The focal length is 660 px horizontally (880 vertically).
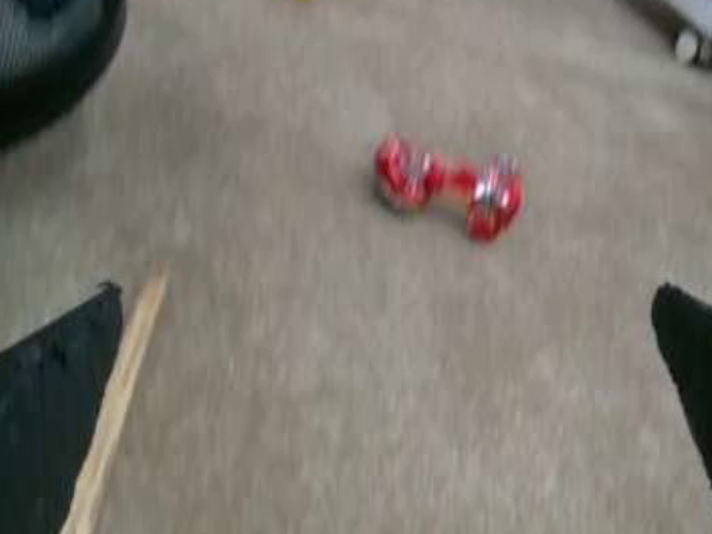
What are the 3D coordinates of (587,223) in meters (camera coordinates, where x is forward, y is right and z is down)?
(0.681, 0.238, -0.032)

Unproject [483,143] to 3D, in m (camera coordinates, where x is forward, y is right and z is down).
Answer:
(0.713, 0.137, -0.099)

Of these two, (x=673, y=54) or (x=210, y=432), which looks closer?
(x=210, y=432)

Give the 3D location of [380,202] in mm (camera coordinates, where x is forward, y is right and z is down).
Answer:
(568, 21, -41)

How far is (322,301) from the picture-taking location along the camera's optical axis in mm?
462

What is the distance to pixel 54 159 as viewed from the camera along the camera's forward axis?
18.23 inches

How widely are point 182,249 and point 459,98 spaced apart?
417 millimetres

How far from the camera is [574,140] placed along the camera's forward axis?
0.805 meters

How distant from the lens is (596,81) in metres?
0.972

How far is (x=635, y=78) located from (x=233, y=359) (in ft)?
2.843

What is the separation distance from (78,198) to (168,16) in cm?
25.5

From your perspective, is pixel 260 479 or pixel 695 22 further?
pixel 695 22

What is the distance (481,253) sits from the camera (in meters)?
0.575

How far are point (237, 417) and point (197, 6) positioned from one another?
0.422 m

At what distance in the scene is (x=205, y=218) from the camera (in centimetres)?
47.7

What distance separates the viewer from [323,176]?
0.566m

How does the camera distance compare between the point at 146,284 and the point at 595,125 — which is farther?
the point at 595,125

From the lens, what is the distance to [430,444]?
0.411 metres

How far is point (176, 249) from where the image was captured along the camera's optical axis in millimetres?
446

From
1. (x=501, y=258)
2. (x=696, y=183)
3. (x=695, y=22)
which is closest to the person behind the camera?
(x=501, y=258)

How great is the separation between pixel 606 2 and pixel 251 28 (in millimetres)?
851

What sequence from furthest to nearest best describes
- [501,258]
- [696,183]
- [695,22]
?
[695,22] > [696,183] > [501,258]

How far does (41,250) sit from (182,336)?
9.8cm
